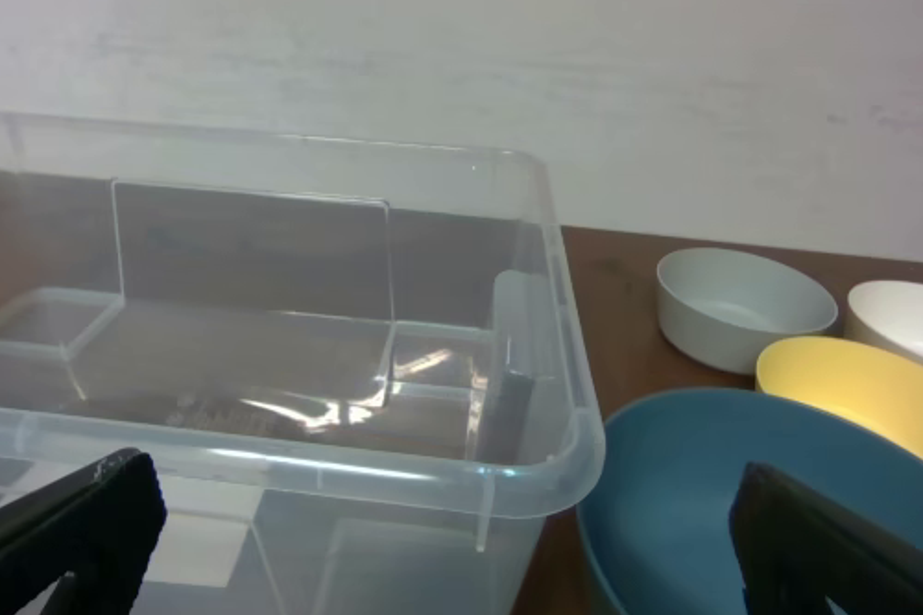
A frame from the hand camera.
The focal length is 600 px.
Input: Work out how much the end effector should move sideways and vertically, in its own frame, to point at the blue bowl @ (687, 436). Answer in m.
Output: 0.126m to the right / 0.124m down
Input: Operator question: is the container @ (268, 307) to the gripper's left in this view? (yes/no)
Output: yes
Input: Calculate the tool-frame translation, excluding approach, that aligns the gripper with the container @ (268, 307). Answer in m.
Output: 0.130m to the left / 0.131m down
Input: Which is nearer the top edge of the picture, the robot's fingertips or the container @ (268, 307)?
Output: the container @ (268, 307)
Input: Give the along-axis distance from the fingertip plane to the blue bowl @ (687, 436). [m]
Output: around 0.174m
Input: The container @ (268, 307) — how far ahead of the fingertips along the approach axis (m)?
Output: around 0.333m
